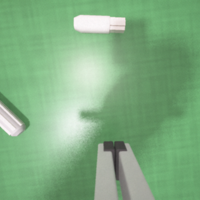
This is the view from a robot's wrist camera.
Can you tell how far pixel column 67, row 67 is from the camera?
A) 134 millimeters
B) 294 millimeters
A)
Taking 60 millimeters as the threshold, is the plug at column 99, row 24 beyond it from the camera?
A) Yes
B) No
A)
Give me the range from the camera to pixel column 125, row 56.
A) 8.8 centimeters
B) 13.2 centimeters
B)
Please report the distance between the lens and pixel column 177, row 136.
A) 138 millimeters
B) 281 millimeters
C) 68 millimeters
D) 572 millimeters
A)
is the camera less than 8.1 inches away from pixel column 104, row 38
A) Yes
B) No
A)
